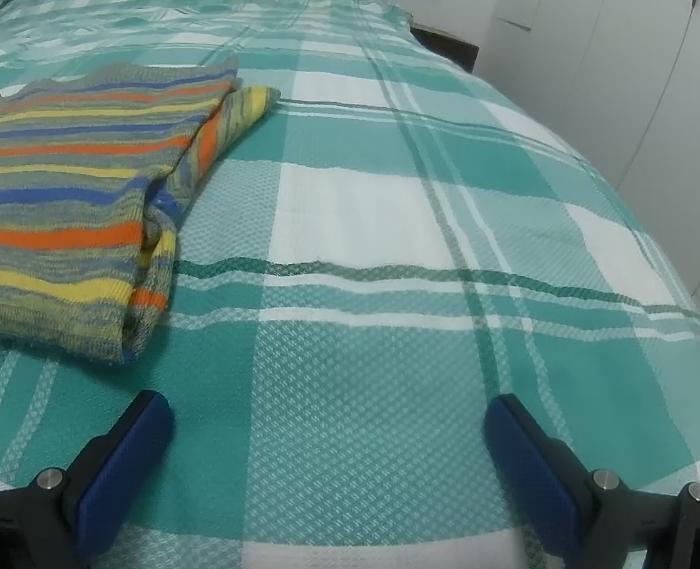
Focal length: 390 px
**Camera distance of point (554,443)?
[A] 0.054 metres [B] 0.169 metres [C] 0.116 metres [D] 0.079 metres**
D

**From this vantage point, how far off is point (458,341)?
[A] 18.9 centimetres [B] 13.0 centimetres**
B

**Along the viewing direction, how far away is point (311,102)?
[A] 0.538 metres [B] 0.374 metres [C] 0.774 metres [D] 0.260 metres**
D

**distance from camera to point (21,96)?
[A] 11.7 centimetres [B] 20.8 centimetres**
B

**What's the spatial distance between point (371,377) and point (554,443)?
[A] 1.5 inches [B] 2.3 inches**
B

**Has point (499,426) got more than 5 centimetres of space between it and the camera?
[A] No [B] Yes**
B

